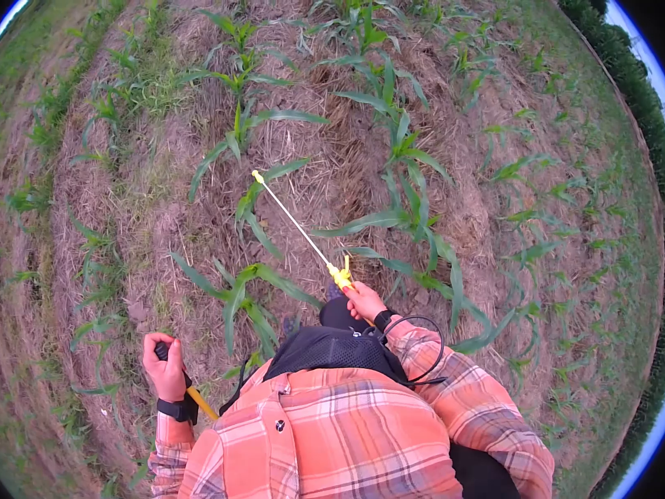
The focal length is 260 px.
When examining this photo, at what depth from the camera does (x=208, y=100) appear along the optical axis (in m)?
1.08

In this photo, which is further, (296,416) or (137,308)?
(137,308)

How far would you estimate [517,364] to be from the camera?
111.1 centimetres

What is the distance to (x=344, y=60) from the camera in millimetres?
887

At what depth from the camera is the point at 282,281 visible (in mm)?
842

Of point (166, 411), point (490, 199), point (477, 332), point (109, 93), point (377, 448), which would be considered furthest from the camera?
point (490, 199)

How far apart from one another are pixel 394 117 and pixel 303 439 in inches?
39.06

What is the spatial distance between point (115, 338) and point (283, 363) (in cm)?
121.4

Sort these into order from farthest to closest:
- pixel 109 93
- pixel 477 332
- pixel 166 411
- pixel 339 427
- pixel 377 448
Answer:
1. pixel 477 332
2. pixel 109 93
3. pixel 166 411
4. pixel 339 427
5. pixel 377 448

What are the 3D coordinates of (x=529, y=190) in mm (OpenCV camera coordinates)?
(1575, -474, 1553)

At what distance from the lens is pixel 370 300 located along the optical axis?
1.738 ft

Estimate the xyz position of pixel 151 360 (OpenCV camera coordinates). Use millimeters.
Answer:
(-260, 161, 276)

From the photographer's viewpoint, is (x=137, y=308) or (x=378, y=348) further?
(x=137, y=308)

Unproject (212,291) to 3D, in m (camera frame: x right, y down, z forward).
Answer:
(-0.424, 0.148, 0.827)

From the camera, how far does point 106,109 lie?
729 mm

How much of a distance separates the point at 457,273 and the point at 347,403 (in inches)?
27.15

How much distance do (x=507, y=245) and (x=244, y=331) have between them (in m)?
1.64

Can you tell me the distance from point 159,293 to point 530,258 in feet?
6.17

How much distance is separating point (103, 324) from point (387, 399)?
125.3 centimetres

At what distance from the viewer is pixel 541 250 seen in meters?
1.04

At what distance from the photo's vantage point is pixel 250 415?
0.21 metres

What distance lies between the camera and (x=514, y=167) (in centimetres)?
116.4
